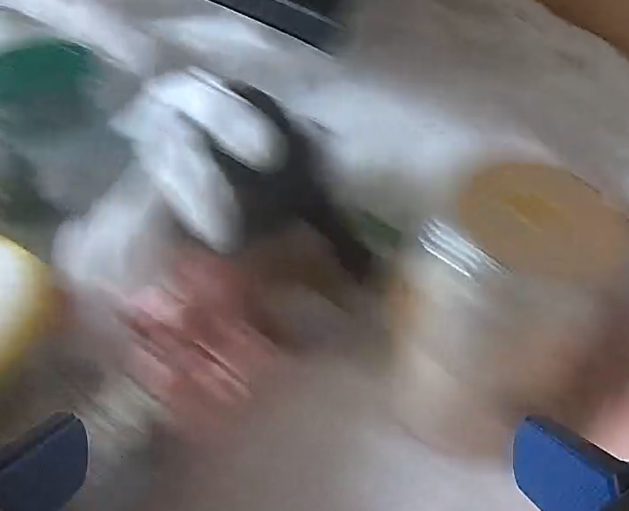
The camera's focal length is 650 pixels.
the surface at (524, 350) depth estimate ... 8.1 in.
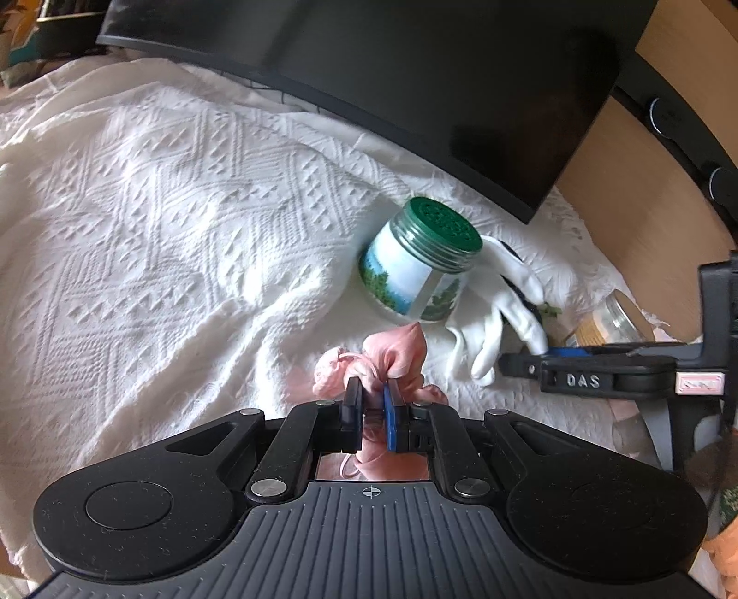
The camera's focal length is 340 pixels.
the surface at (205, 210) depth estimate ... 8.6 in.
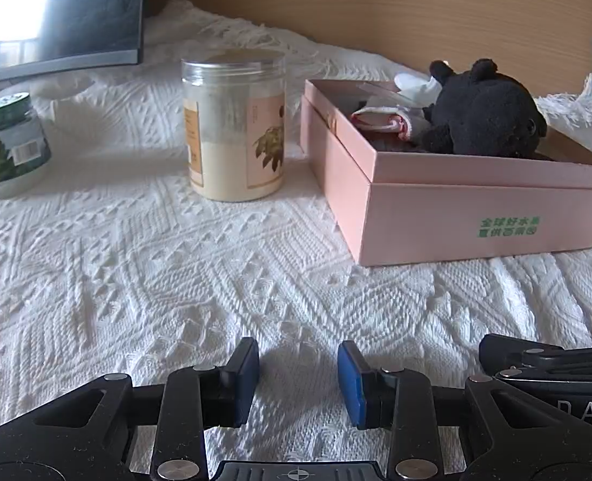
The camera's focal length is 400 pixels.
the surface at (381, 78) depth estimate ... 14.8 in.
